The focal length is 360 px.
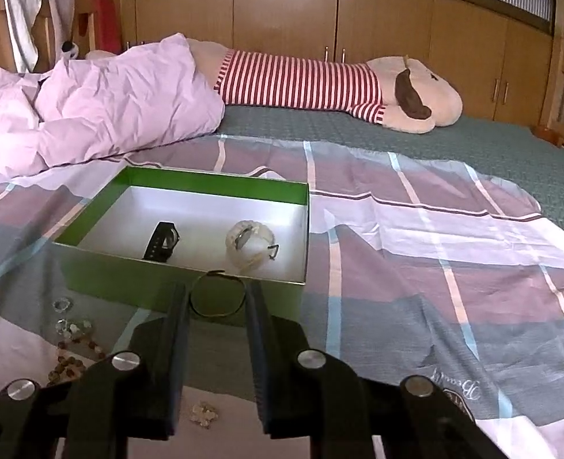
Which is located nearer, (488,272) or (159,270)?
(159,270)

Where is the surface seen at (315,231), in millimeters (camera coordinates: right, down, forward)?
(49, 3, 517)

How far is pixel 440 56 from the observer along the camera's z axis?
117.7 centimetres

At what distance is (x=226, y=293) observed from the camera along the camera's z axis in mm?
340

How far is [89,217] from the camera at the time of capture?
40.1cm

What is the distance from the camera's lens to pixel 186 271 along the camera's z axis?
325 mm

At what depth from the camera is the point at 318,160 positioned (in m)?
0.733

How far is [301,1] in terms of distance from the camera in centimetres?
108.3

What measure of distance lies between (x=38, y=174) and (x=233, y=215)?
42.2 centimetres

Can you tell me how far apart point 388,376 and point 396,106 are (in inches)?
33.87

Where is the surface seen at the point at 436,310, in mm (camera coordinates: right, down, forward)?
(181, 94, 375)

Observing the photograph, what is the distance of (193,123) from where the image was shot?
2.445 feet

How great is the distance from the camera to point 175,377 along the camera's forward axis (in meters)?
0.076

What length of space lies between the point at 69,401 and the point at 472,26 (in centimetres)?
156.7

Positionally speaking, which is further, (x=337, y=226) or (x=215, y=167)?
(x=215, y=167)

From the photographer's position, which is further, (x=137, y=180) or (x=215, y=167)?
(x=215, y=167)

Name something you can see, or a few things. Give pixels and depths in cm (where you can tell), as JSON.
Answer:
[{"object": "thin dark bangle", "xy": [217, 295]}, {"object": "pale bracelet", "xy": [249, 244]}, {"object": "green box", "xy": [87, 258], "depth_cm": 32.9}, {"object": "black watch", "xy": [162, 240], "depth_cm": 42.4}]

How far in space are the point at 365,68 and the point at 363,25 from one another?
23.6 centimetres
